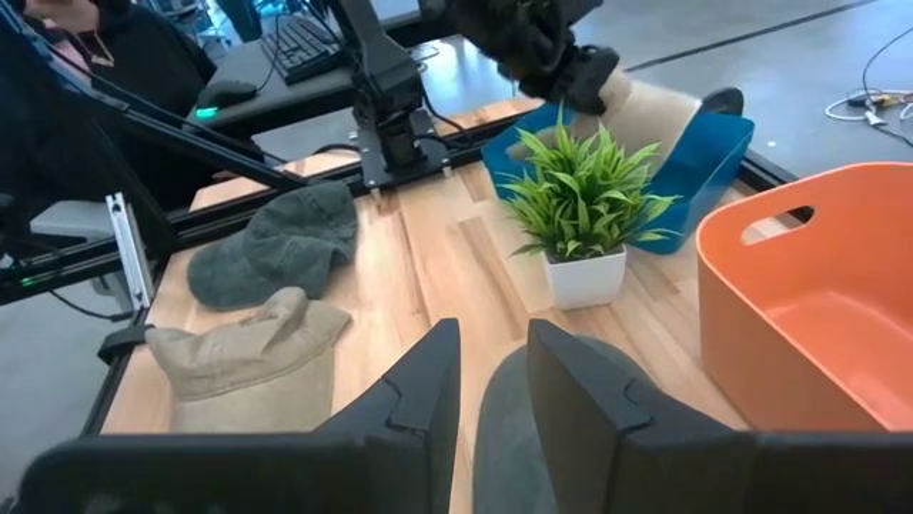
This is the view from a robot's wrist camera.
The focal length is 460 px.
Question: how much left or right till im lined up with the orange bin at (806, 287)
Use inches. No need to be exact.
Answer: Right 11 in.

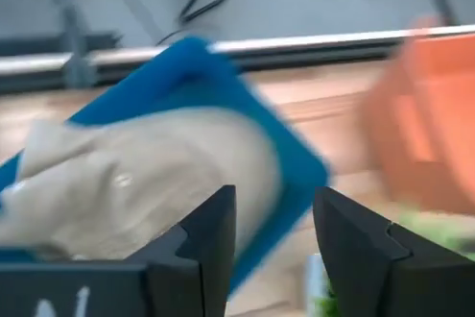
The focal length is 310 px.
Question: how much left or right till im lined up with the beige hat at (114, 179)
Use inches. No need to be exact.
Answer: Left 4 in.

